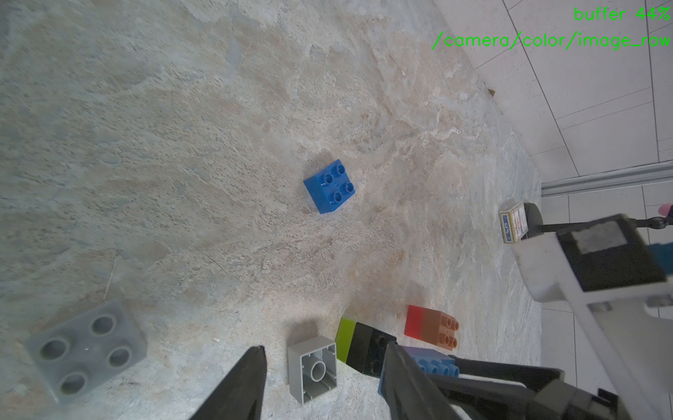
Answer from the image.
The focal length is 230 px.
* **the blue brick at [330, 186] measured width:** 0.036 meters.
